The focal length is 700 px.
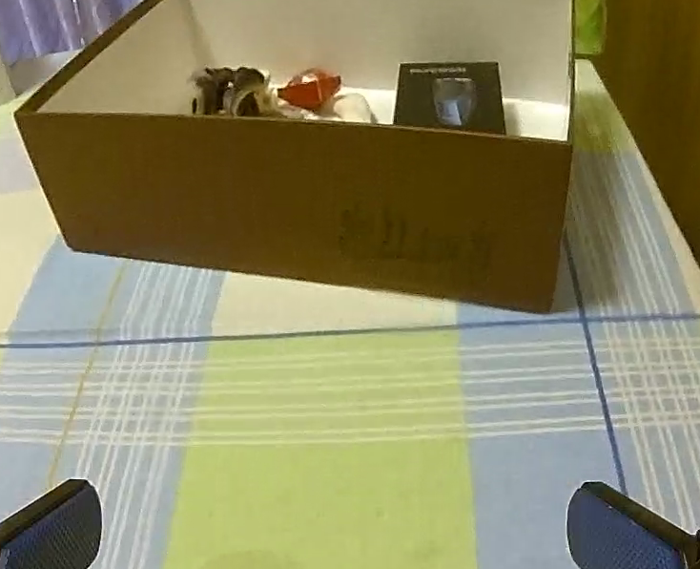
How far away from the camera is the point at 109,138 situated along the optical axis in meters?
0.41

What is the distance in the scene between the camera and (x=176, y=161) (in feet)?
1.34

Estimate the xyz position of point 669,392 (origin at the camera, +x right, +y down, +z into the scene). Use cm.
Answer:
(17.7, 5.9, 36.5)

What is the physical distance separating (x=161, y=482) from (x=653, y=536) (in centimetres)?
30.4

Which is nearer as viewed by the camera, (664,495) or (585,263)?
(664,495)

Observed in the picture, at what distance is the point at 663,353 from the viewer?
384 mm

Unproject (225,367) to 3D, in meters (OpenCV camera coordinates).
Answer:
(-0.072, 0.048, 0.409)

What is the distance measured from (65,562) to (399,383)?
0.29 meters

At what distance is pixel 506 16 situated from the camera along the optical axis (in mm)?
531

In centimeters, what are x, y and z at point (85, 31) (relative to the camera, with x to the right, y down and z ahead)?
(-60.8, -59.1, 150.2)

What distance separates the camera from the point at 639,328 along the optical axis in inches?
15.70

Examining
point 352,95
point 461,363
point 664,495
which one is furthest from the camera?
point 352,95

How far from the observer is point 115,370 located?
0.41 meters

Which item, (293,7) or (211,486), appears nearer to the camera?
(211,486)

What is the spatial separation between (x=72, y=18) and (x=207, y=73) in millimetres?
1185

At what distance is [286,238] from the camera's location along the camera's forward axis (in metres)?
0.43

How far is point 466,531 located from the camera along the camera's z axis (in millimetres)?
322

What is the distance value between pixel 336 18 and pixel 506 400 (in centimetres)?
36.3

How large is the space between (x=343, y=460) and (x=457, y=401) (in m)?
0.07

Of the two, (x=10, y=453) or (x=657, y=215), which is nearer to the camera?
(x=10, y=453)

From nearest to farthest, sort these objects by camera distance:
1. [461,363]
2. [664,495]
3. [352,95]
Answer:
[664,495] < [461,363] < [352,95]

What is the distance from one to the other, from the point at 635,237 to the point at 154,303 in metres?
0.32

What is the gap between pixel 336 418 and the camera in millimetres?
376
